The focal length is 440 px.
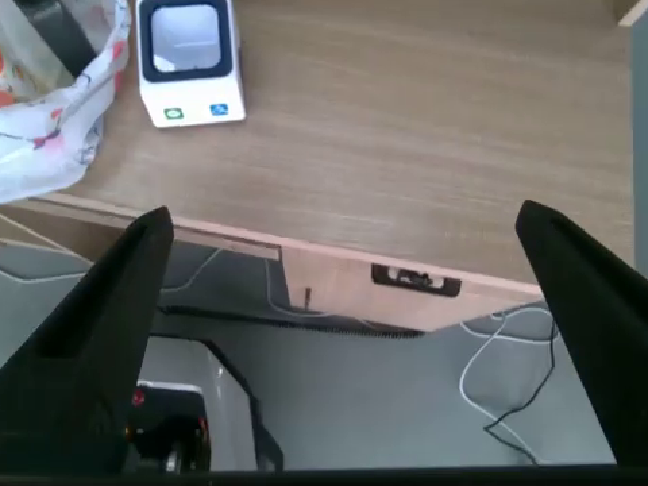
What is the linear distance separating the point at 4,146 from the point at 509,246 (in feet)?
1.586

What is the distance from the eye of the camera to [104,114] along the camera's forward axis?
448mm

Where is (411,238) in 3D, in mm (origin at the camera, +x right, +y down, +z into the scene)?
(86, -5, 443)

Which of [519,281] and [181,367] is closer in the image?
[519,281]

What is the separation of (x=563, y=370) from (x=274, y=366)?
717 millimetres

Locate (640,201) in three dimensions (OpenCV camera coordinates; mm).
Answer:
(897, -117, 1275)

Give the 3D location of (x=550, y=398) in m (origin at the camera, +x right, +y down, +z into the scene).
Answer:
(0.550, 0.380, 1.092)

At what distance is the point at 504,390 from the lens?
109.0 cm

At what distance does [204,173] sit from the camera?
44.1cm

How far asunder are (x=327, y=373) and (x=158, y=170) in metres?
0.764

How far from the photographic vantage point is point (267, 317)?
3.575 feet

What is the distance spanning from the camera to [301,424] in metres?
1.040

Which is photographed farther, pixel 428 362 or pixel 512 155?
pixel 428 362

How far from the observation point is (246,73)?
0.471m

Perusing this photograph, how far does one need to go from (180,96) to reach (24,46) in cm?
19.3

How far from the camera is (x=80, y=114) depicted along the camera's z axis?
0.413 m

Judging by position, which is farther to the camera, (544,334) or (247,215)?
(544,334)

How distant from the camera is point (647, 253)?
4.051ft

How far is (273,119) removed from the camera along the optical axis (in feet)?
1.511

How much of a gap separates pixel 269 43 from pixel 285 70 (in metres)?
0.038

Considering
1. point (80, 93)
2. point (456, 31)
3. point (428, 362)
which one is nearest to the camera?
point (80, 93)

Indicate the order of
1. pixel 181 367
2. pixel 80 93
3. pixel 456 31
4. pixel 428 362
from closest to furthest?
pixel 80 93 → pixel 456 31 → pixel 181 367 → pixel 428 362

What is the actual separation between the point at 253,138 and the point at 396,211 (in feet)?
0.541
